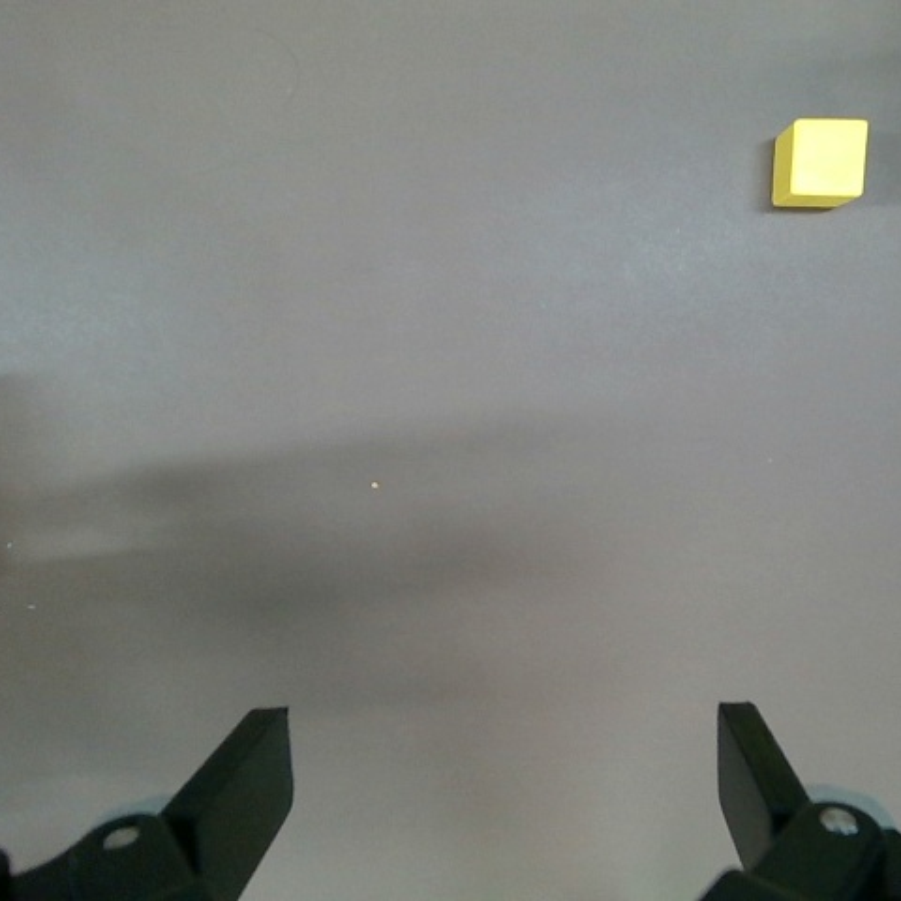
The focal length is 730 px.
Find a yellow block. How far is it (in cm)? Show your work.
Pixel: (817, 151)
Edges: (776, 163), (864, 163)
Size in pixels = 864 - 776 = 88 px
Actual size ≈ 5.8 cm
Distance = focal length · actual size / size in pixels = 730 · 5.8 / 88 = 48.1 cm
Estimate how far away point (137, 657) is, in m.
0.615
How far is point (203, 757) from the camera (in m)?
0.629
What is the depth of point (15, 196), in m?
0.551
